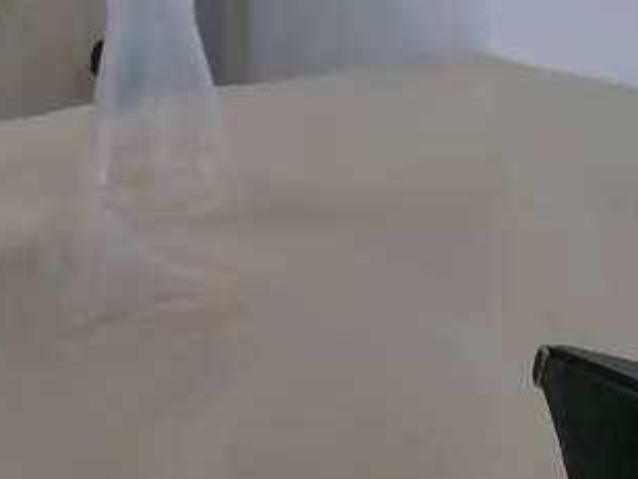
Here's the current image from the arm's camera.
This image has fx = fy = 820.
From this vantage point, how far off is point <558, 391>?
(A) 0.334 meters
(B) 0.607 meters
(C) 0.101 meters
(D) 0.184 meters
C
From this vantage point, how far off is point <9, 358>?
(A) 0.163 meters
(B) 1.129 meters
(C) 0.592 meters
(D) 0.311 meters
D
From this vantage point, how far off is point <139, 38>?
(A) 0.095 meters
(B) 0.046 meters
(C) 0.409 meters
(D) 0.198 meters
C
From this vantage point, how far off is point <242, 341>?
(A) 0.083 meters
(B) 0.646 meters
(C) 0.326 meters
(D) 0.165 meters
C
Checking: how far is point <558, 391> from point <9, 358>?
(A) 0.394 meters
(B) 0.260 meters
B
Please compute the straight-line distance between point <242, 341> and point <139, 38>.
(A) 0.369 meters
(B) 0.174 meters
B
